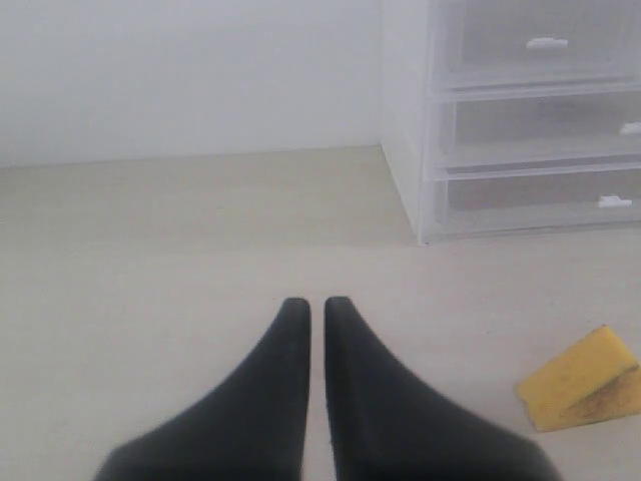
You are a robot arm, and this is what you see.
Would a gripper starting at the left edge of the image have less or more risk of hitting the small white handle seen at 542,42 than one at the right edge?
less
Which side of the small white handle seen at 542,42 would you tap to send it toward the middle of the picture, left or right?
right
Sorting by position in the frame with the lowest in the image listed first, which of the small white handle seen at 542,42 or the yellow sponge seen at 591,385 comes first?
the yellow sponge
